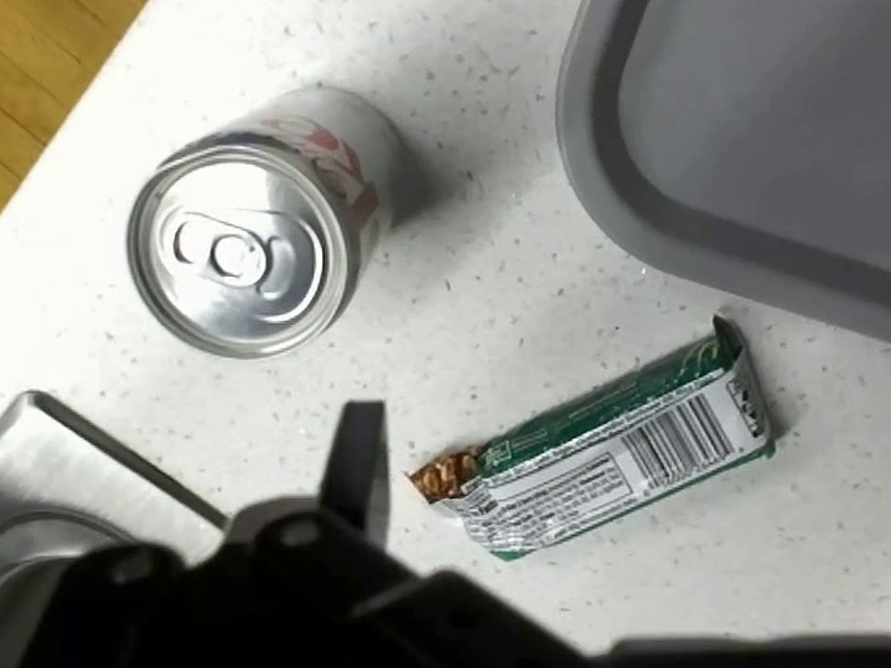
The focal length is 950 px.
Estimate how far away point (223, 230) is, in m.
0.225
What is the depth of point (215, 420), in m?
0.363
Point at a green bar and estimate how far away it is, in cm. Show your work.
Pixel: (615, 454)
Edge pixels: (464, 527), (757, 376)
Apparent size = sqrt((757 - 464)^2 + (527 - 376)^2) = 330 px
Actual size ≈ 12.0 cm
Depth = focal length * actual size / apparent size = 950 * 12.0 / 330 = 34.5 cm
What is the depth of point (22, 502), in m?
0.381
